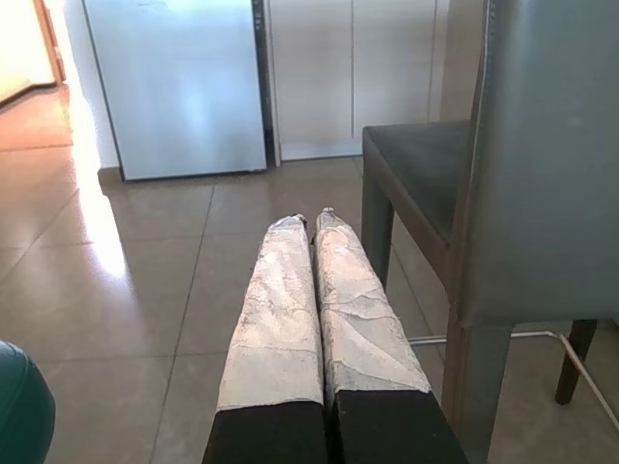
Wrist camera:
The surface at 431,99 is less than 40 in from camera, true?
No.
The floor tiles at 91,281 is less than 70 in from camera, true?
Yes.
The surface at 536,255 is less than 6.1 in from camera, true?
No.
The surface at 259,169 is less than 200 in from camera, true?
Yes.
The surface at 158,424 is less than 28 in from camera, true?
No.
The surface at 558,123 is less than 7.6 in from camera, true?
No.
